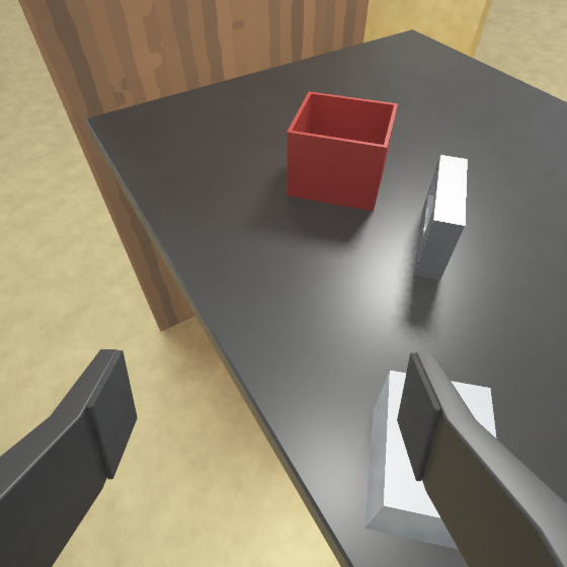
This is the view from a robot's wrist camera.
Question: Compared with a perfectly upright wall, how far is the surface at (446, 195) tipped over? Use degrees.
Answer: 90°.

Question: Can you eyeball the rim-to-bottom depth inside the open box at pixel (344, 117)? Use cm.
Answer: 7 cm.

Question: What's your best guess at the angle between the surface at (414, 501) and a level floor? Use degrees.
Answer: 0°.

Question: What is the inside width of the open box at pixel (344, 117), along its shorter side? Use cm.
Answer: 7 cm.

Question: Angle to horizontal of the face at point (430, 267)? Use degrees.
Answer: 90°.

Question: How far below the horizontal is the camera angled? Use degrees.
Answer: 51°.

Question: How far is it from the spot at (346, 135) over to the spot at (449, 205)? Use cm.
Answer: 16 cm.

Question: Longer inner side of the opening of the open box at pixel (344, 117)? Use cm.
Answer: 8 cm.

